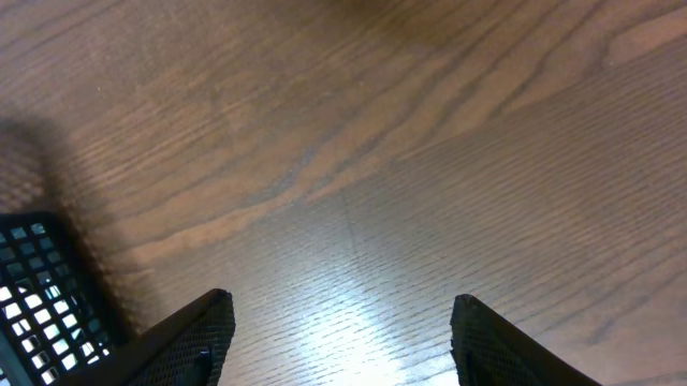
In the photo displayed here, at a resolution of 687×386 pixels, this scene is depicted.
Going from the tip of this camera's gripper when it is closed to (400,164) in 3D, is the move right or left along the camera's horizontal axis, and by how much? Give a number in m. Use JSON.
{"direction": "right", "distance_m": 0.043}

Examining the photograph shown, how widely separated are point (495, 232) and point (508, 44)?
0.128m

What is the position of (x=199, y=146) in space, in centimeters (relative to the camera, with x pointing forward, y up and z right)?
(26.4, 3.4, -10.7)

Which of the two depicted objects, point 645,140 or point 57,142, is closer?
point 645,140

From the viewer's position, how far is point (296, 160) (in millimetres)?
257

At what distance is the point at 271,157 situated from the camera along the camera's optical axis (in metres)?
0.259

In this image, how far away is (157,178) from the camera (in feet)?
0.893

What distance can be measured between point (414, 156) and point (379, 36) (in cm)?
8.6

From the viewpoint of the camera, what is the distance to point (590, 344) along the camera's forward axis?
25.1cm

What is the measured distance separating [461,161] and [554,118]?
67 millimetres

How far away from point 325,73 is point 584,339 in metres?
0.268

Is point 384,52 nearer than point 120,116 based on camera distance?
Yes

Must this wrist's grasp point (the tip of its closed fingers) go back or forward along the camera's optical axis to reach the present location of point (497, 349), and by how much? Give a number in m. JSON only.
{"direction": "back", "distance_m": 0.026}

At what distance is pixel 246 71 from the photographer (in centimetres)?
25.3

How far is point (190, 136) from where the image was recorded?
264 millimetres

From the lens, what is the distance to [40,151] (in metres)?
0.281

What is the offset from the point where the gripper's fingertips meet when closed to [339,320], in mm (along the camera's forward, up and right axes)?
(176, -65, 0)

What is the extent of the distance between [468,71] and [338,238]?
149mm

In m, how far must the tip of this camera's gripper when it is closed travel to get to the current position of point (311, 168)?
0.171

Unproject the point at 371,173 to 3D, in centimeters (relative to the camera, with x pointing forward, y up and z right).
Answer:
(25.2, 1.3, 2.3)

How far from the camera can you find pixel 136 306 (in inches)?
11.41

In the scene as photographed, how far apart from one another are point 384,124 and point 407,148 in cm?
2.3

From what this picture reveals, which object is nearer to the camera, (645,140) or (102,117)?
(645,140)

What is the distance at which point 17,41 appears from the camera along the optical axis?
0.270 m

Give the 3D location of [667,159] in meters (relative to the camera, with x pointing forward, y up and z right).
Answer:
(0.228, 0.021, 0.216)
